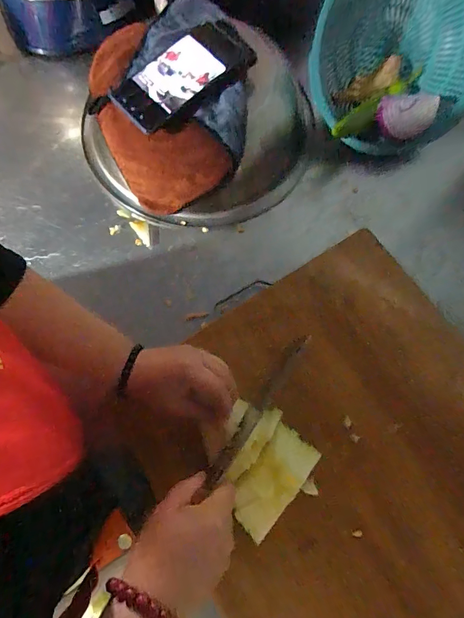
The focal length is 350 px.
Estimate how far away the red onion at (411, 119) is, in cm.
53.7
